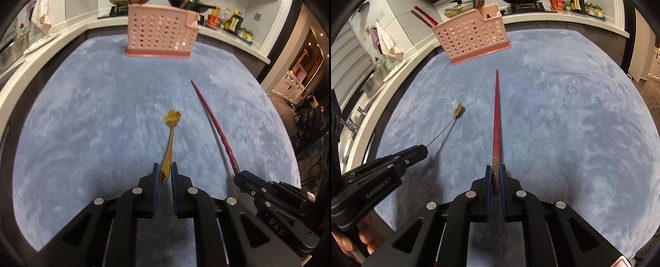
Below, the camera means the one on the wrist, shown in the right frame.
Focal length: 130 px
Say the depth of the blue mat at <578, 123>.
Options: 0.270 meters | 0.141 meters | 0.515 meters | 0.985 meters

0.141 meters

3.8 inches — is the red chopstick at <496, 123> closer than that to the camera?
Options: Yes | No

No

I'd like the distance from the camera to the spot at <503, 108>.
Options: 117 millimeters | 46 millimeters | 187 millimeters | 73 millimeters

187 millimeters

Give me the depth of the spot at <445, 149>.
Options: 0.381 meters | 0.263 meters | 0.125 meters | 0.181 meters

0.181 meters

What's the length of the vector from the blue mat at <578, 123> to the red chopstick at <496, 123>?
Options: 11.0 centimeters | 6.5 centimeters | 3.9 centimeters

11.0 centimeters

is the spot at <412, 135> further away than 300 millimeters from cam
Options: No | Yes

No

